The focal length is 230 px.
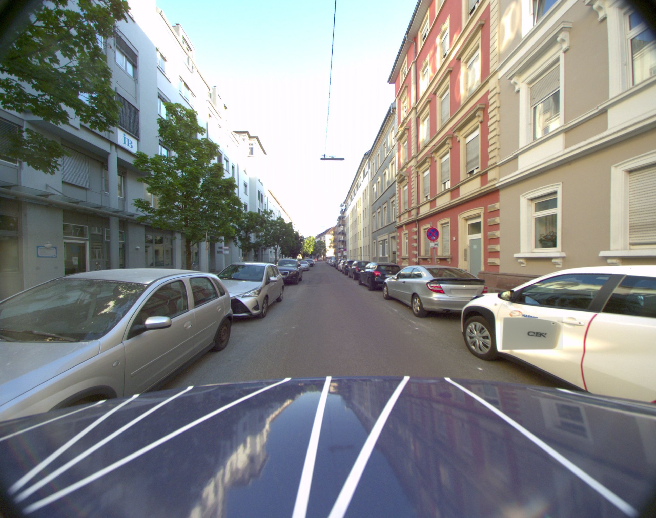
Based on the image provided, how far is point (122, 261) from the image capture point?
11828mm

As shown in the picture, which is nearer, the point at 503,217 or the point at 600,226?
the point at 600,226

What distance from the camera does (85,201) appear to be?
9.88m

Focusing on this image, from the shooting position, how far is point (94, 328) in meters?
2.17

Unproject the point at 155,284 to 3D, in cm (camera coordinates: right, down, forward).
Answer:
(-241, 31, 320)

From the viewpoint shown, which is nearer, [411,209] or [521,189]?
[521,189]

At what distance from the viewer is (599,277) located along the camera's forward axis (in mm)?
5633

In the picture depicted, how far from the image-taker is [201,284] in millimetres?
3759

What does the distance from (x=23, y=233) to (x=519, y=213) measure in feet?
55.0

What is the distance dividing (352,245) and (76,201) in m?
42.0

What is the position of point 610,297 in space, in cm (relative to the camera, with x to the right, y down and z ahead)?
(258, 33, 212)

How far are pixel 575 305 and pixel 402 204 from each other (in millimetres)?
17403

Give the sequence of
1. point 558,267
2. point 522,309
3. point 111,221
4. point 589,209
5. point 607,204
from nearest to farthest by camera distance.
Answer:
point 522,309
point 607,204
point 589,209
point 558,267
point 111,221

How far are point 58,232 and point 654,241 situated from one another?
17445 mm

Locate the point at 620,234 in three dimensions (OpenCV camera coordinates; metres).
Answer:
(6.64, -0.61, 5.25)

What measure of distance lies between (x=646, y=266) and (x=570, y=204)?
2.19 meters

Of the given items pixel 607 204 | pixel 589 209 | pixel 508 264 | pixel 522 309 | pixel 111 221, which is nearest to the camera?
pixel 522 309

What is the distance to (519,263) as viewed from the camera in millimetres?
7836

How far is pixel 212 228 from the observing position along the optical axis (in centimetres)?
1069

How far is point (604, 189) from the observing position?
5.51 metres

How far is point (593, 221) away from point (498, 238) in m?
3.00

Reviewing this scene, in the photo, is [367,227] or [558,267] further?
[367,227]

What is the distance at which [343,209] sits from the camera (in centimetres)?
6026
